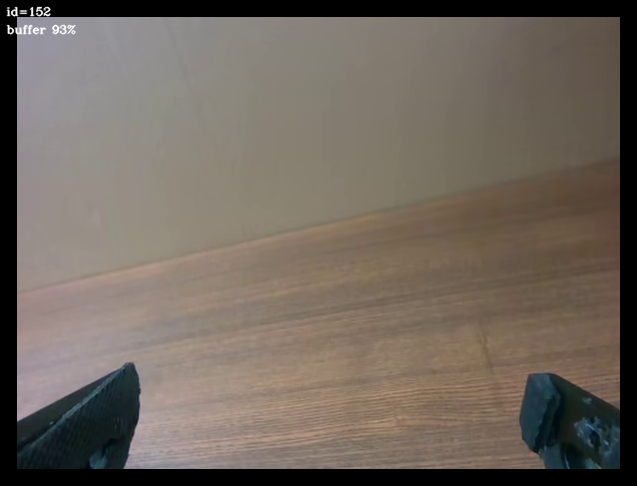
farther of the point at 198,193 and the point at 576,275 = point at 198,193
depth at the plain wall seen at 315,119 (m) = 0.567
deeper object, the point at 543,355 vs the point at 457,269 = point at 457,269
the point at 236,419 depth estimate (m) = 0.340
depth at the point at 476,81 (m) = 0.523
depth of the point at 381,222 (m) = 0.587
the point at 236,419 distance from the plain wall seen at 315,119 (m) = 0.396
